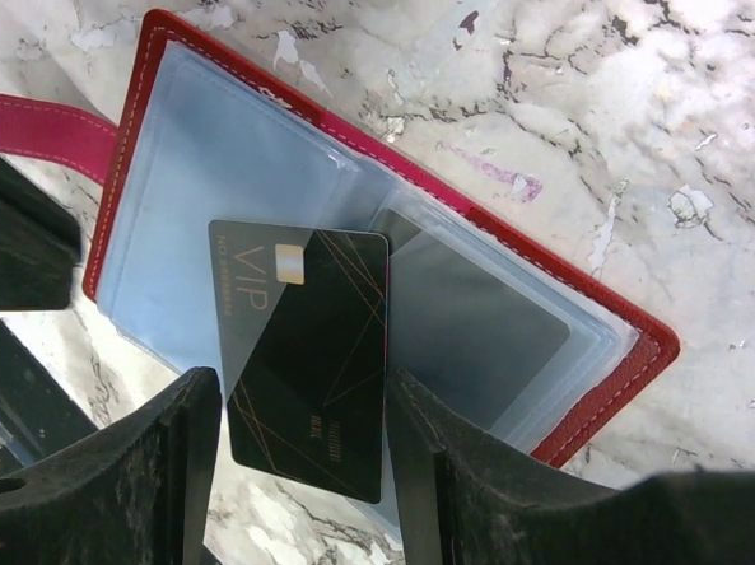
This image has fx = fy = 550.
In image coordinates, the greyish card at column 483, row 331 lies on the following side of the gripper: right.
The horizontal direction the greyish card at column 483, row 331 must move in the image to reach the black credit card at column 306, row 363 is left.
